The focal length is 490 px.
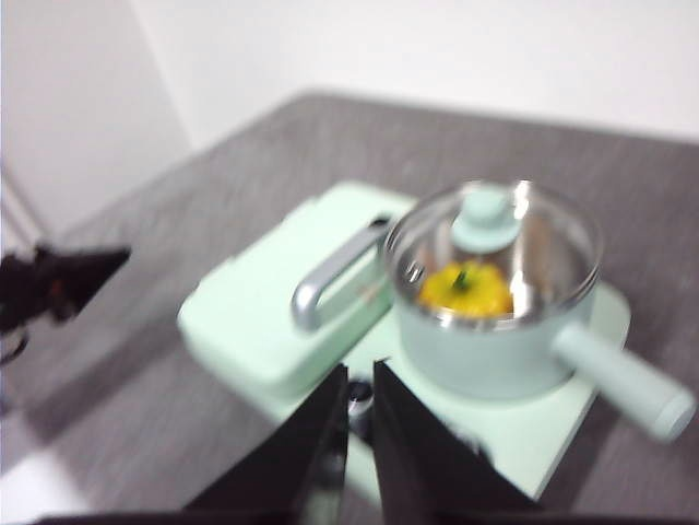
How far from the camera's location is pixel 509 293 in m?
0.39

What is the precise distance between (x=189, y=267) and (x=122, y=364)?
0.544 feet

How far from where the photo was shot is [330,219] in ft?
1.78

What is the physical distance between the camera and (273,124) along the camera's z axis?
1010mm

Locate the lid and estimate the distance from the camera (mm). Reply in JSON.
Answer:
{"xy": [494, 234], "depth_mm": 349}

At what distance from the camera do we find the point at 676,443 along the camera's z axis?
374mm

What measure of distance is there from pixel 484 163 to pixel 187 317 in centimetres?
48.3

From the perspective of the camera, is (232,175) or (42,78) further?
(42,78)

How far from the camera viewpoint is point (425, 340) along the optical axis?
1.189ft

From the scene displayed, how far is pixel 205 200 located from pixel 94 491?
1.596ft

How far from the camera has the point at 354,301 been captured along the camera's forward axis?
0.44m

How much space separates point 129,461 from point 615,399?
414mm

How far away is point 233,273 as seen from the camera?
0.50 meters

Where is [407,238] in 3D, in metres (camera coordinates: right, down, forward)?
(0.041, -0.018, 0.408)

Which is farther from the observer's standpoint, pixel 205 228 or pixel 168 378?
pixel 205 228

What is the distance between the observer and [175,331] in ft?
1.92

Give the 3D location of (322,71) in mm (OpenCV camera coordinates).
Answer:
(-77, -408, 1063)

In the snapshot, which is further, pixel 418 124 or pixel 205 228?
pixel 418 124
